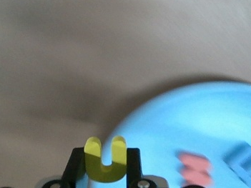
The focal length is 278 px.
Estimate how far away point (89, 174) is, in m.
0.14
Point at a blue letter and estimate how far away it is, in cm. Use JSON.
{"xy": [249, 164], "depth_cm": 22.3}
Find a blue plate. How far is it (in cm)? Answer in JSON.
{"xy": [238, 125], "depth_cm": 22.1}
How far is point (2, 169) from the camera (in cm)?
24.6
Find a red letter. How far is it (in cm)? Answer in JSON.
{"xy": [195, 169], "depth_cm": 22.6}
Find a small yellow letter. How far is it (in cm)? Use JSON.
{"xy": [106, 173], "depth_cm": 14.2}
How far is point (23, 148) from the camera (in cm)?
24.0
